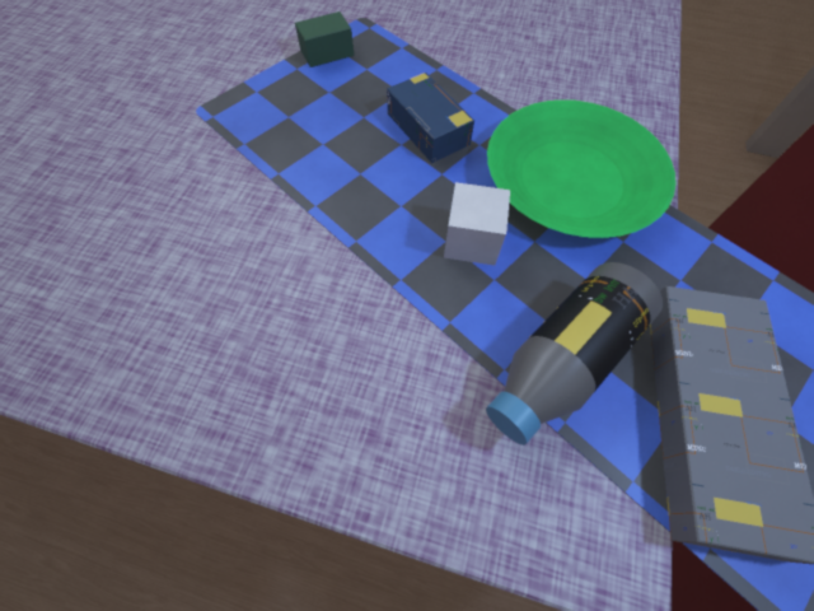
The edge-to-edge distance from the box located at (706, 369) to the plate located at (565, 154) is 5 centimeters.
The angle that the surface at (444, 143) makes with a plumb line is 0°.
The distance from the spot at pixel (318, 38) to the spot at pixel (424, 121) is 15 centimeters.
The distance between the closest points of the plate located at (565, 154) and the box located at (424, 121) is 2 centimeters.
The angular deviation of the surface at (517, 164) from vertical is 63°.
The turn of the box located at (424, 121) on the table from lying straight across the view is 57°.
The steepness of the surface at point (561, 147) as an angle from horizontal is 3°.
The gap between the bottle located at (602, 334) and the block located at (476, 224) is 6 centimeters.
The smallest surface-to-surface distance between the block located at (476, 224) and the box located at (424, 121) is 6 centimeters.
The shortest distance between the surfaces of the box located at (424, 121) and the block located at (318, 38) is 9 centimeters.
